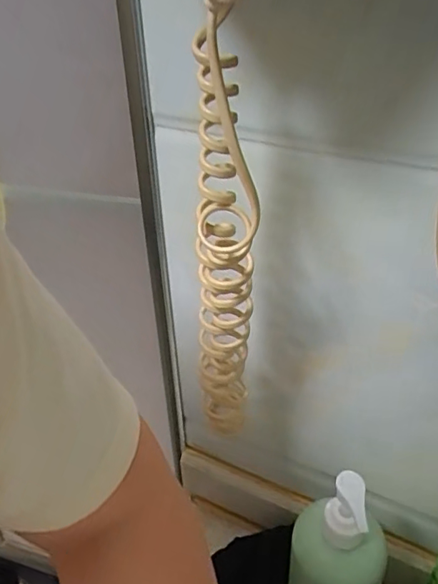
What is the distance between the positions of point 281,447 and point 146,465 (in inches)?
8.57

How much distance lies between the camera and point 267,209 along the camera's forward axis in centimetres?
33.9

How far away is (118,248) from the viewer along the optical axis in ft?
1.91

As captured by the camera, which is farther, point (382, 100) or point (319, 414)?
point (319, 414)

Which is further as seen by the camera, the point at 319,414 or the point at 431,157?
the point at 319,414

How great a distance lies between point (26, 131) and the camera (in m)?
0.53

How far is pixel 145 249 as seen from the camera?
577 mm

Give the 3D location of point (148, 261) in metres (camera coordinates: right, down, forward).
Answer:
(-0.077, -0.034, 0.587)

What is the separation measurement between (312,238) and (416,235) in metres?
0.06

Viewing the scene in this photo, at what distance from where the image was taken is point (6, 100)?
517mm

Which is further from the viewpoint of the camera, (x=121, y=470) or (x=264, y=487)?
(x=264, y=487)

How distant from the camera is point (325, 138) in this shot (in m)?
0.29

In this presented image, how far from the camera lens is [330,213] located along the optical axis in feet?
1.04

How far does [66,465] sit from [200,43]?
19.9 cm

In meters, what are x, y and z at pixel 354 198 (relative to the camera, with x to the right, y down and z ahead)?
(0.078, -0.054, 0.306)

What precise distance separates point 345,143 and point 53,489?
0.23 meters

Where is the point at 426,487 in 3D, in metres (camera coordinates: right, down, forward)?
(0.160, 0.150, 0.420)

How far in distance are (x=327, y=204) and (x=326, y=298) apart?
0.227 ft

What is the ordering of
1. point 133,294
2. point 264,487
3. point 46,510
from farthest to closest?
point 133,294 > point 264,487 > point 46,510

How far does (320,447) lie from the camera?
0.45 meters

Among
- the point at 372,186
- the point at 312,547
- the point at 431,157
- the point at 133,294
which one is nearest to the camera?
the point at 431,157

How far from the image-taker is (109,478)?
0.25 m

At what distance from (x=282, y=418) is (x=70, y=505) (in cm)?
24.0
